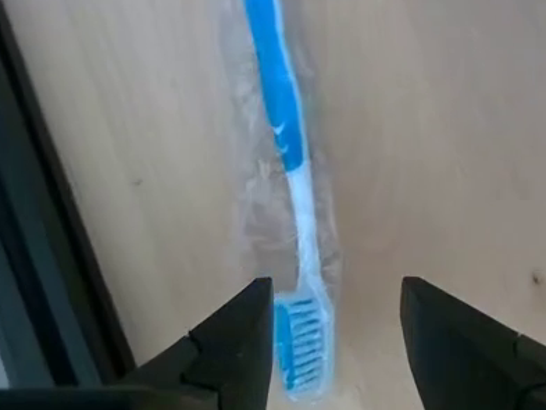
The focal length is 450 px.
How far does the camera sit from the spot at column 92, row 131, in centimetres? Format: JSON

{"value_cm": 13.8}

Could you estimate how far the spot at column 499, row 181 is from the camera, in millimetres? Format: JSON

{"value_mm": 130}

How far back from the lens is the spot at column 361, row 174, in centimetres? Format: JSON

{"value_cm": 13.3}

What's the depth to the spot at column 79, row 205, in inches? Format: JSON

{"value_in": 5.5}

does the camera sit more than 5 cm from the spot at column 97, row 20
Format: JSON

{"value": true}

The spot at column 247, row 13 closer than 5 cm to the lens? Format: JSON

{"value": false}

